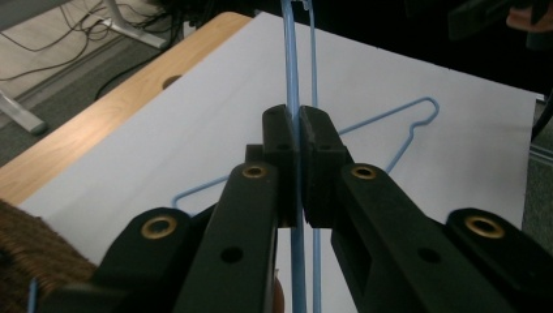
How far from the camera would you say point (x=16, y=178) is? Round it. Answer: 15 inches
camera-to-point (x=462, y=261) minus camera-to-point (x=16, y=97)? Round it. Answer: -53 inches
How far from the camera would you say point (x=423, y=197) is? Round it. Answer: 13 inches
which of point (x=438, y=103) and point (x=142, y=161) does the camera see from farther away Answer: Point (x=438, y=103)
